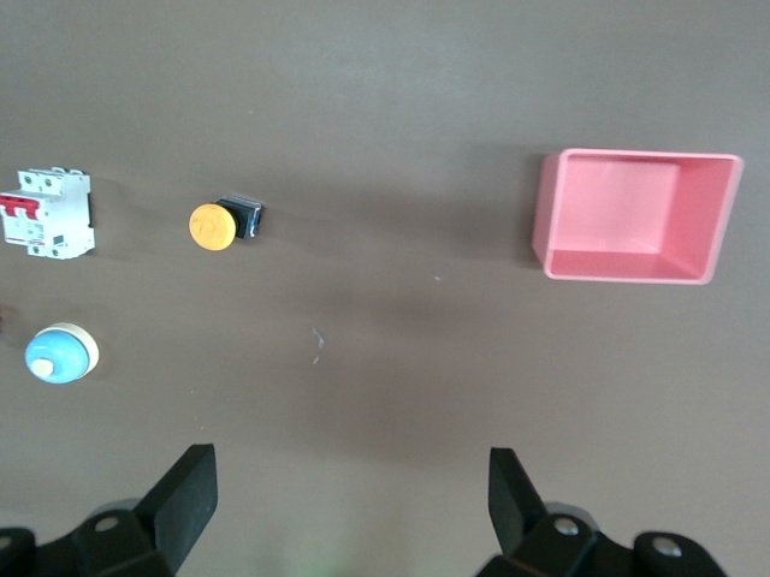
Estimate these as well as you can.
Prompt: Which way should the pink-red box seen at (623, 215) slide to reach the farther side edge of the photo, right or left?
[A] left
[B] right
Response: A

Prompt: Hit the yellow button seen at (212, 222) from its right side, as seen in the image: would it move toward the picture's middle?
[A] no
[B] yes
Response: A

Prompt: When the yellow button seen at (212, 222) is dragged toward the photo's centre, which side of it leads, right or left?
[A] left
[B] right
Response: B

